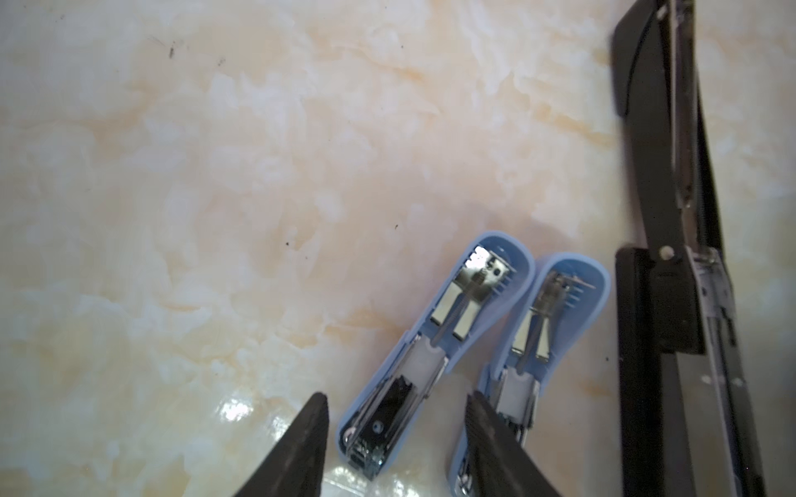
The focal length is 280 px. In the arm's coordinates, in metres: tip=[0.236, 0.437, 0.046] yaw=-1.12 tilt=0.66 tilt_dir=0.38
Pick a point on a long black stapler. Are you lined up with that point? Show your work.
Long black stapler: pixel (672, 301)
Where the gripper would land if lowered vertically: (390, 389)
Error right in the picture: about 0.126 m
Error up in the picture: about 0.033 m
Picture right, in the arm's axes = (cos(yaw), sin(yaw)) = (cos(-1.12), sin(-1.12)) = (0.436, -0.900)
Picture up, in the arm's axes = (-sin(yaw), cos(yaw)) = (0.900, 0.436)
Move = error right * picture right + error up * picture up = 0.126 * (0.436, -0.900) + 0.033 * (0.900, 0.436) = (0.085, -0.099) m
New position = tip + move = (0.236, 0.437) + (0.085, -0.099) = (0.321, 0.338) m
Length of the move = sqrt(0.085^2 + (-0.099)^2) = 0.130 m
Lined up (within 0.02 m)? 0.130 >= 0.02, so no
